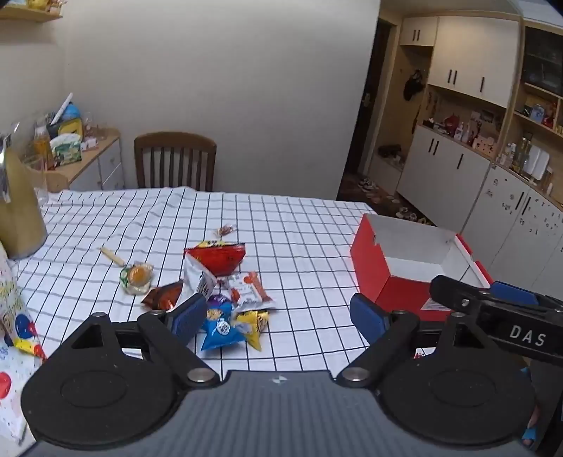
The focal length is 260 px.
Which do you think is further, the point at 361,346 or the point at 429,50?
the point at 429,50

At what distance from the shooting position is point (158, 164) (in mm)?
1229

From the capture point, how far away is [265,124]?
126.0 centimetres

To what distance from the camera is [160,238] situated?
532 mm

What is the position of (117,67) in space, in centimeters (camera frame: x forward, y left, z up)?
(89.3, 77.3, 79.6)

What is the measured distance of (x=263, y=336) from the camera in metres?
0.38

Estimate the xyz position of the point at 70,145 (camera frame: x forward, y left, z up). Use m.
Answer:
(0.712, 0.778, 0.329)

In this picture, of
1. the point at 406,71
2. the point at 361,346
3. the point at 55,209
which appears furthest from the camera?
the point at 406,71

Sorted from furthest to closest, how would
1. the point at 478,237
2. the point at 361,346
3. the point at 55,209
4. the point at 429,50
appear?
1. the point at 429,50
2. the point at 478,237
3. the point at 55,209
4. the point at 361,346

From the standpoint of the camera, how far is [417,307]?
41.1cm

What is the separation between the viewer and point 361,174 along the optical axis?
3155 mm

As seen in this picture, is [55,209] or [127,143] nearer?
[55,209]

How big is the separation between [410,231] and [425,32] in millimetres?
2708

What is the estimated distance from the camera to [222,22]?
2.977 feet

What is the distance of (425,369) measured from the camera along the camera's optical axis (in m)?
0.06

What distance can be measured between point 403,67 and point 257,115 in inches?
95.47

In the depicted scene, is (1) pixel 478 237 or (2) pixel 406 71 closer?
(1) pixel 478 237

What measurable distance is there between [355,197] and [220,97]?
1.98 meters

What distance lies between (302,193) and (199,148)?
663 mm

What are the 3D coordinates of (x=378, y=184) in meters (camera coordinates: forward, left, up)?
(2.971, -1.188, 0.590)

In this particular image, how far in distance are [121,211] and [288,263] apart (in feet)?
1.45

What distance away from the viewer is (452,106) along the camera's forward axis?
2040 mm

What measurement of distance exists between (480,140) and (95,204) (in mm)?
2620
